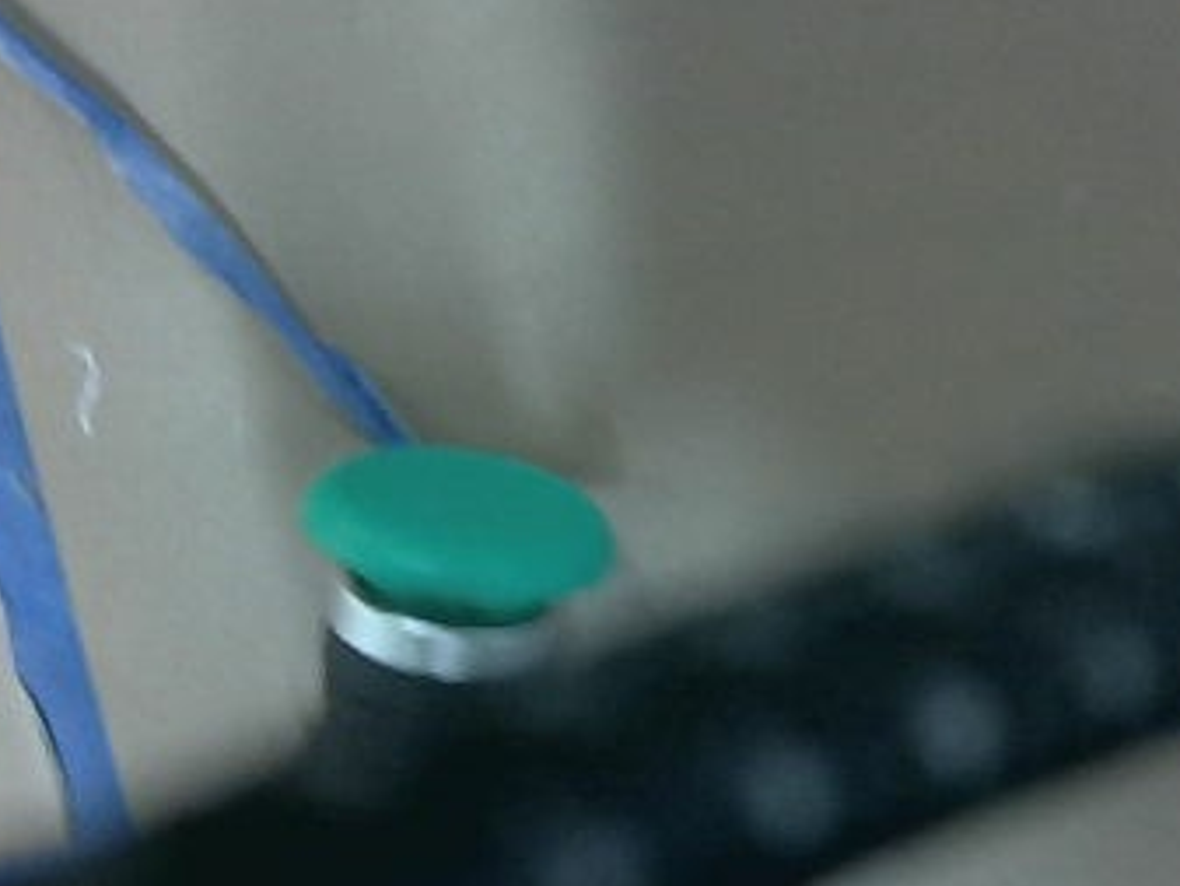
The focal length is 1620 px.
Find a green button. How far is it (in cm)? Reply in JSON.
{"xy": [460, 534], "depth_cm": 19.3}
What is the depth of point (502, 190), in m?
0.212
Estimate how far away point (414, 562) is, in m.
0.190
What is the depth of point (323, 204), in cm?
21.1
